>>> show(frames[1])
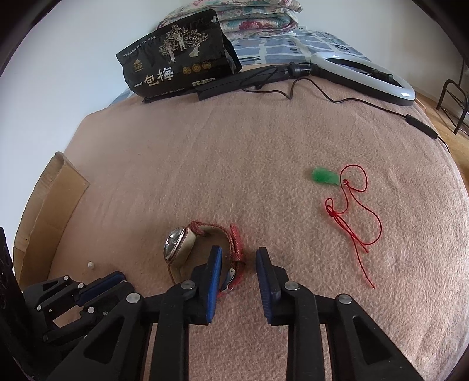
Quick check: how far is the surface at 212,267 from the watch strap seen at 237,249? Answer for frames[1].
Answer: 30 mm.
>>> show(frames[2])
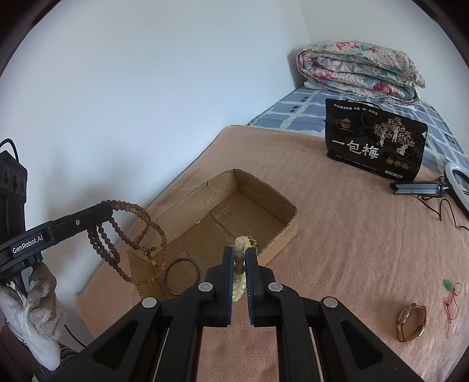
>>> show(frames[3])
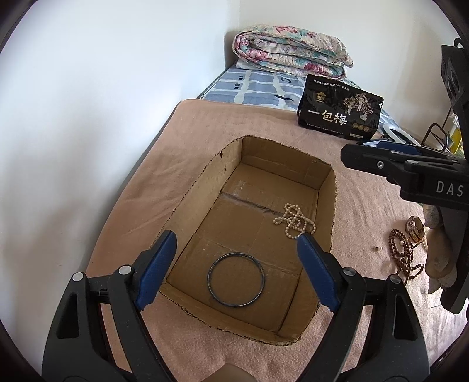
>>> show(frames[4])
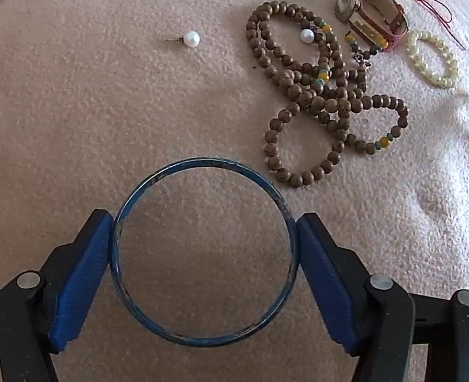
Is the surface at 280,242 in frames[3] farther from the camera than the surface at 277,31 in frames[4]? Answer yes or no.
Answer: Yes.
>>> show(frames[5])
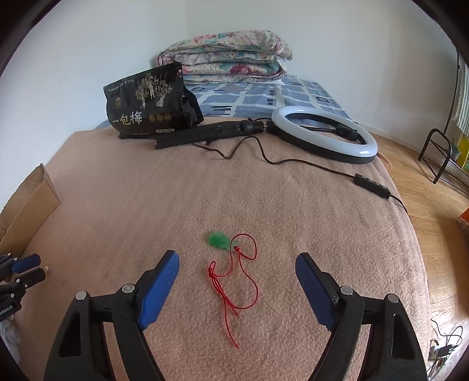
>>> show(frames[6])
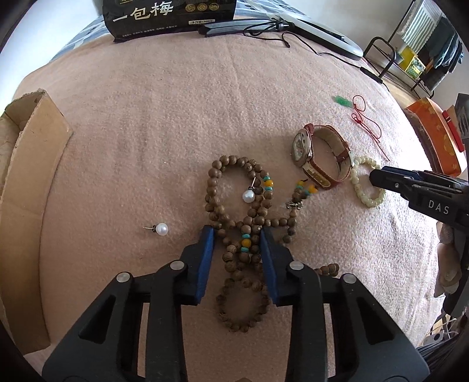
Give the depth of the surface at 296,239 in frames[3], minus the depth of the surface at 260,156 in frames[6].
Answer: 93 mm.
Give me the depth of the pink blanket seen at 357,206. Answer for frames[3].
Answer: 284 mm.
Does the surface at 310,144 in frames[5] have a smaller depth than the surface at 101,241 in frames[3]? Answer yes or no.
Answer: No.
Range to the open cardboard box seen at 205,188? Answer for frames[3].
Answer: 249 mm.
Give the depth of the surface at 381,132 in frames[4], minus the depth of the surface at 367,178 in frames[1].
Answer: 38 mm.
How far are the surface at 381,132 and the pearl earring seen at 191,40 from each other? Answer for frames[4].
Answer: 121 mm.
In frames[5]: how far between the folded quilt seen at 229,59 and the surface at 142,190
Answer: 891 mm.
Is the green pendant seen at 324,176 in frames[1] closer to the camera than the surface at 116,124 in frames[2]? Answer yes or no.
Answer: Yes.
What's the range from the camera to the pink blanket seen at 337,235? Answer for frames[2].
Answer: 265 mm.
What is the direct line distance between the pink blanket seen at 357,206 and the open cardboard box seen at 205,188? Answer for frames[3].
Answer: 278 mm.
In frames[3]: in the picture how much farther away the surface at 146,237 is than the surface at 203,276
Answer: 34 mm.
